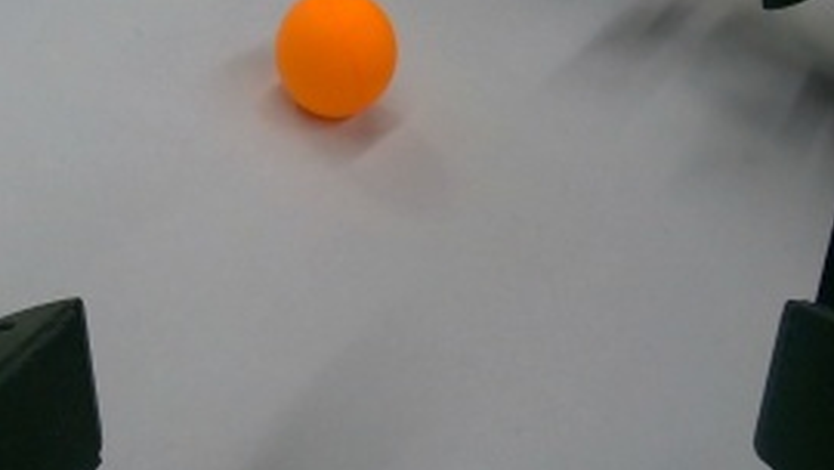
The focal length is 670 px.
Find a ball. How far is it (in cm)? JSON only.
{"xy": [338, 47], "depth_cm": 20.6}
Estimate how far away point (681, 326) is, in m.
0.218
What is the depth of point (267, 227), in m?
0.200
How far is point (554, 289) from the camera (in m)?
0.214
